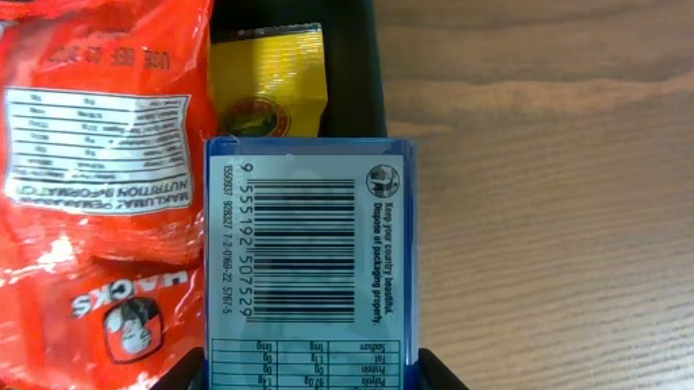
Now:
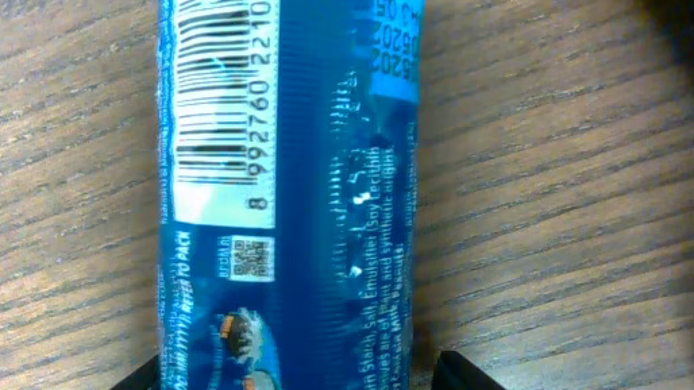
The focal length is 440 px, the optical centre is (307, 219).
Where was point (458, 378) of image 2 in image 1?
on the gripper
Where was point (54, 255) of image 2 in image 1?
out of view
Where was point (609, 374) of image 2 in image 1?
out of view
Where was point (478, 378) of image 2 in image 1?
on the gripper
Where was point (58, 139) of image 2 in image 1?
out of view
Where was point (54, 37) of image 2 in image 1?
out of view
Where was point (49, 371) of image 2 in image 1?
out of view
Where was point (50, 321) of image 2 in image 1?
out of view
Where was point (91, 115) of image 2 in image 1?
out of view
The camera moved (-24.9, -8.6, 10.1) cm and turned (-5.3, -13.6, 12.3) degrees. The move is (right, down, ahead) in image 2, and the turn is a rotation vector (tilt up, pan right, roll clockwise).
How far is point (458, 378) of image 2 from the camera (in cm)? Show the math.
Match in image 1: it moves with the camera, so can't triangulate
Depth by eye ≈ 8.0 cm
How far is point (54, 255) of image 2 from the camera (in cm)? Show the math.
Match in image 1: out of view, so can't triangulate
Depth by eye ≈ 10.6 cm
